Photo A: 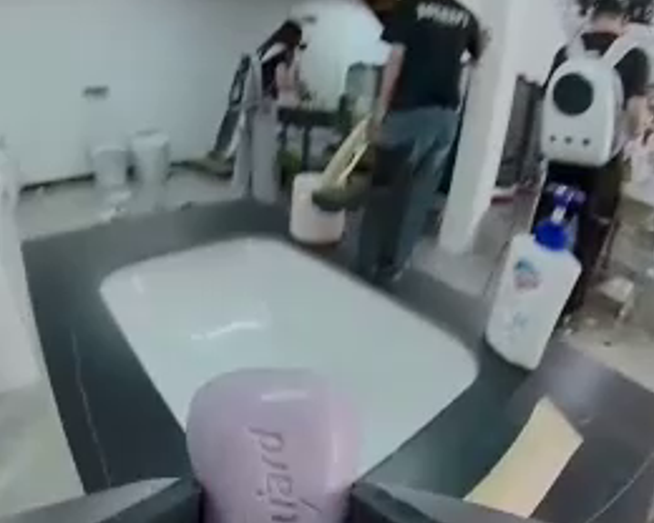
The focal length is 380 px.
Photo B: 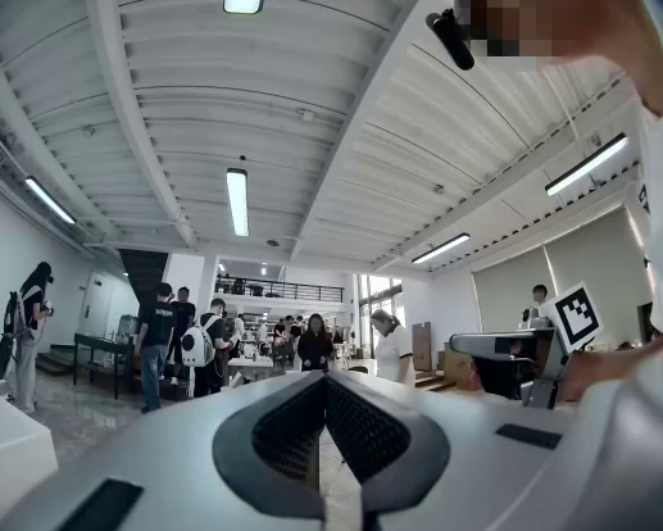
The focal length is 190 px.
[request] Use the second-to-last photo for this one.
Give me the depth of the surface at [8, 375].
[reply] Around 3.6 ft
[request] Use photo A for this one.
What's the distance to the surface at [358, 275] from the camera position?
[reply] Around 1.7 ft
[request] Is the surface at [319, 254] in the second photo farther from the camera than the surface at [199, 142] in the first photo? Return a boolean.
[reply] False
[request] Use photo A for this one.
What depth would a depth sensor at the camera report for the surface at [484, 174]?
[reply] Around 8.1 ft
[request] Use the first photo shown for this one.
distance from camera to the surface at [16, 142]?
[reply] Around 11.2 ft
